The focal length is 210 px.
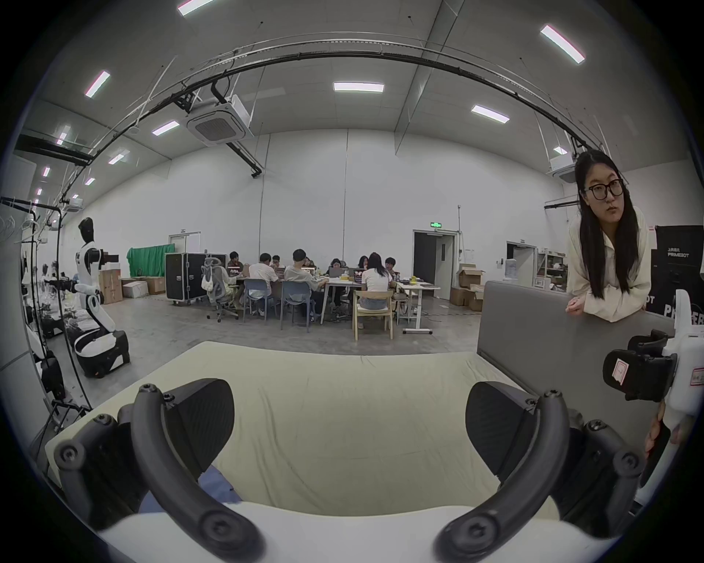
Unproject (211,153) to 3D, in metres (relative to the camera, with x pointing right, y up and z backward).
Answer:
(-4.207, 3.866, -4.508)

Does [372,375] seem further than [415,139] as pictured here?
No

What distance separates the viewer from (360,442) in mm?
561

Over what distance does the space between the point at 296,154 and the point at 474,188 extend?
4.928 metres

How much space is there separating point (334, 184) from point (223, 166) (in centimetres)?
334.6

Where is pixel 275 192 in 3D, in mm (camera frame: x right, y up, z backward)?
(-1989, 2337, -4838)

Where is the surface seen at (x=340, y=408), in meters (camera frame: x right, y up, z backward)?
(-0.050, -0.508, -0.740)

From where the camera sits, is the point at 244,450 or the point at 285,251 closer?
the point at 244,450

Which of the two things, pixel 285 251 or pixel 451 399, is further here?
pixel 285 251

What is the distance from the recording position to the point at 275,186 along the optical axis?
4.808 metres

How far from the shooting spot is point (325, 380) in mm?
957

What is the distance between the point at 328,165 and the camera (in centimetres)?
474.9

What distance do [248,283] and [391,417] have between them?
3554 mm

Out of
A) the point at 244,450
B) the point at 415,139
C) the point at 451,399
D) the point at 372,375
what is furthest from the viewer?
the point at 415,139

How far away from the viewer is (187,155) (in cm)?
446.5

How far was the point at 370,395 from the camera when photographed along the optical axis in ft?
2.749

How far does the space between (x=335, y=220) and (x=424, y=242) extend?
8.411 ft

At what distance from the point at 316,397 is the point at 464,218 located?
5.700 meters

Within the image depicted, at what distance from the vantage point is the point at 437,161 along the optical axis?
4.710 metres

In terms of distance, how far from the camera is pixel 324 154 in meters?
4.691

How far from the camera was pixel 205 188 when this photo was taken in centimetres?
470.9

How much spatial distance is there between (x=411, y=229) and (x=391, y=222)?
539 millimetres

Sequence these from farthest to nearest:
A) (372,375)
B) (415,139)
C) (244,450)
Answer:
(415,139)
(372,375)
(244,450)
